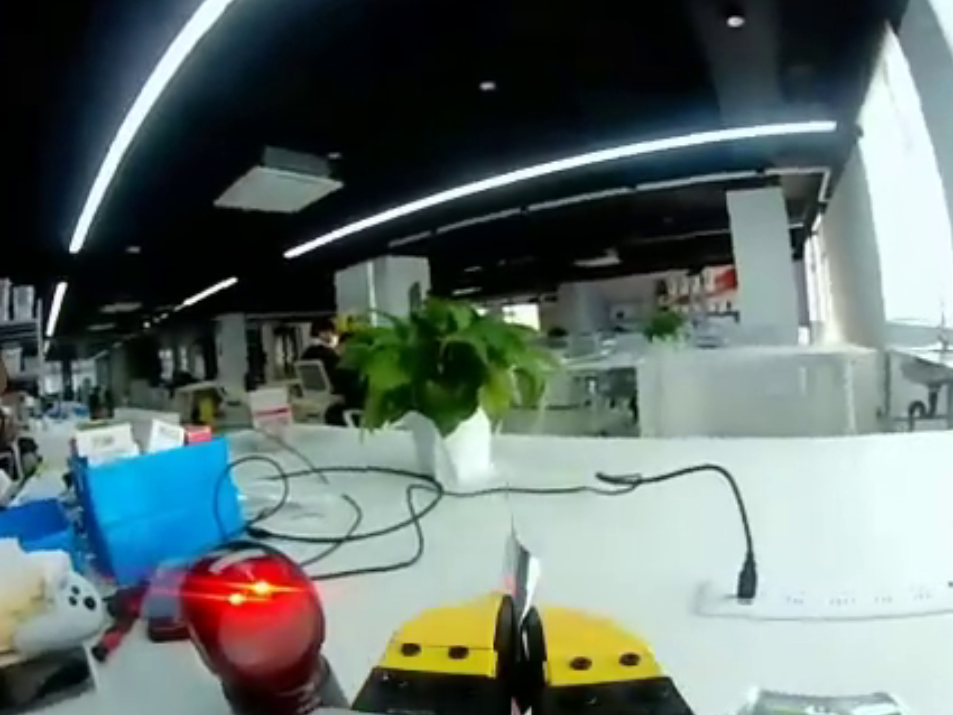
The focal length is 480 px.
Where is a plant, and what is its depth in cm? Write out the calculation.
Location: (449, 361)
Endpoints: (430, 297), (467, 417)
Size in pixels = √((467 − 430)² + (417 − 297)²) = 126 px
True size ≈ 20.4 cm
Depth = focal length × true size / size in pixels = 480 × 20.4 / 126 = 77.7 cm
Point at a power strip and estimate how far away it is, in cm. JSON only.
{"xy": [907, 604], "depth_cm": 26.6}
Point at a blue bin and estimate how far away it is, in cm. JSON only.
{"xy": [149, 514], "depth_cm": 40.4}
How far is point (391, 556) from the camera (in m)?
0.503
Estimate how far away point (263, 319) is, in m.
4.860
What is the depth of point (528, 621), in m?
0.102
